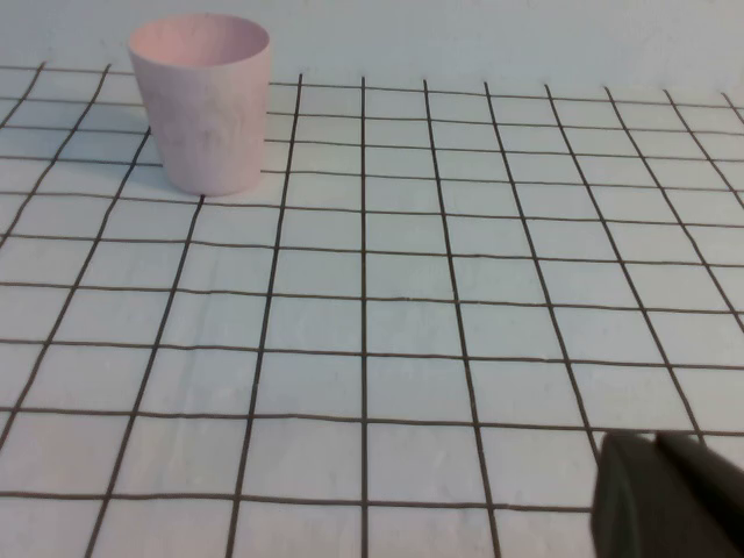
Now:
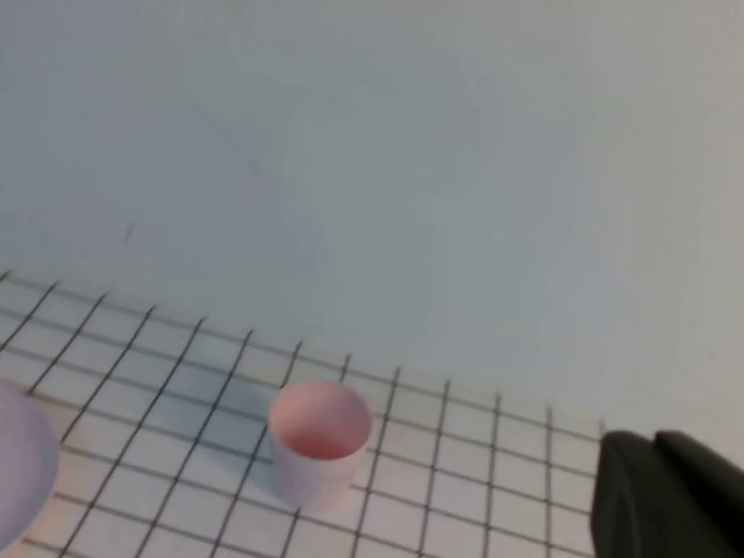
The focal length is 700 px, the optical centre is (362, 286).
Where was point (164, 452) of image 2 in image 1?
[12, 174]
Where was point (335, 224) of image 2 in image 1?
out of view
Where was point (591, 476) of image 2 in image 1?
[547, 126]
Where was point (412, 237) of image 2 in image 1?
out of view
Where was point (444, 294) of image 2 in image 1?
out of view
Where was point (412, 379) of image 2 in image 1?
[319, 80]
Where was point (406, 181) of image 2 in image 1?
out of view
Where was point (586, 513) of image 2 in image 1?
[550, 154]
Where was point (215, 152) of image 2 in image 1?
out of view
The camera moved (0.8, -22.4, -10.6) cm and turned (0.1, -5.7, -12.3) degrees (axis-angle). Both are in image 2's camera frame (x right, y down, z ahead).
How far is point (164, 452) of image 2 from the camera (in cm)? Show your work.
In image 1: (12, 174)
Lens distortion: small
Corrected for the turn = (12, 174) rotated by (-0.1, 5.7, 12.3) degrees = (125, 118)
Shift in y = 118 - 452 = -334 px
Pixels from centre = 118 - 286 = -168 px
Depth = (focal length × move down - pixels from centre × move ahead) / shift = (700 × (-22.4) - (-168) × (-10.6)) / (-334) = (-15680 - 1780.8) / (-334) = -17460.8 / (-334) = 52.3 cm
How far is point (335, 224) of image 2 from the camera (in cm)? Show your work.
In image 1: out of view, so can't triangulate
Depth by eye ≈ 53.3 cm
